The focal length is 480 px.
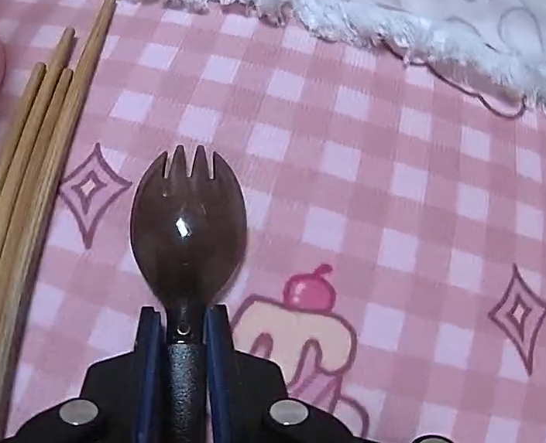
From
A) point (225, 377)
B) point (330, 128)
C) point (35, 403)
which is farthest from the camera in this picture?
point (330, 128)

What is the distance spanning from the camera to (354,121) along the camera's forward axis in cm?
16.1

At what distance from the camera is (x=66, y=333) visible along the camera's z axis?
0.12 metres

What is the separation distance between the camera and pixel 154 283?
0.13m

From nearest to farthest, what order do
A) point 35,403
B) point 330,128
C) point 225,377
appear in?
point 225,377 < point 35,403 < point 330,128

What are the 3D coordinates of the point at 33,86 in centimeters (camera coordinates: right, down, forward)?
(-8.5, -4.9, 15.2)

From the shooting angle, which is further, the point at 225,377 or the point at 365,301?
the point at 365,301

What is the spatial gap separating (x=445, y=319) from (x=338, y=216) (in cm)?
4.7

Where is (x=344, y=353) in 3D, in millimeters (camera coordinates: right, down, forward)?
(21, 37, 131)

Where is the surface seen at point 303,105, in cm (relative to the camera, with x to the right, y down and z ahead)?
(1.1, -4.0, 16.2)

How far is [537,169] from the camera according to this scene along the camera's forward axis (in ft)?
0.53

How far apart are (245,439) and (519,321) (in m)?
0.10

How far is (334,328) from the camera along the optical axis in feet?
0.44

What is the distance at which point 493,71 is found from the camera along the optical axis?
17.1 cm

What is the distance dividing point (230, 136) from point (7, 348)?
0.10 metres

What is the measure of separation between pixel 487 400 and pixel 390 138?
0.301 feet

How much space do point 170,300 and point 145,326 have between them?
16 millimetres

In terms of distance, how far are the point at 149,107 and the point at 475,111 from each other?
12.1 cm

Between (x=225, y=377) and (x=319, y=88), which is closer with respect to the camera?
(x=225, y=377)

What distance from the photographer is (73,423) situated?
7.2cm

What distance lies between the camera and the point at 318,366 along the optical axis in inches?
5.07

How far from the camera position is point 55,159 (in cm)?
14.0
